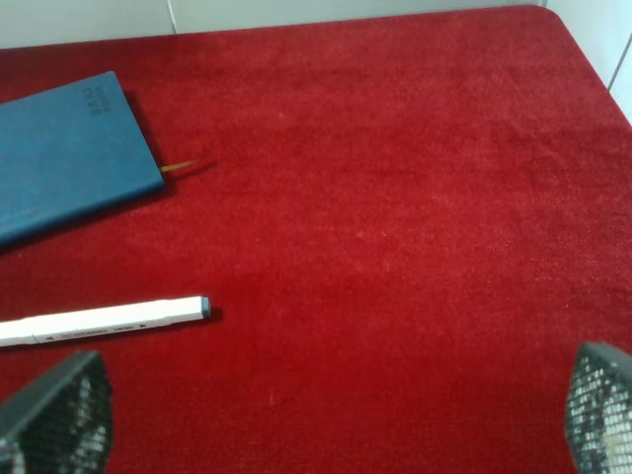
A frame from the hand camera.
hand lateral shift for the pen - 15.7 cm to the left
approach-axis distance from the fingertips to the pen - 25.3 cm
the notebook camera depth - 50.6 cm
the notebook side relative to gripper (left/right) - Left
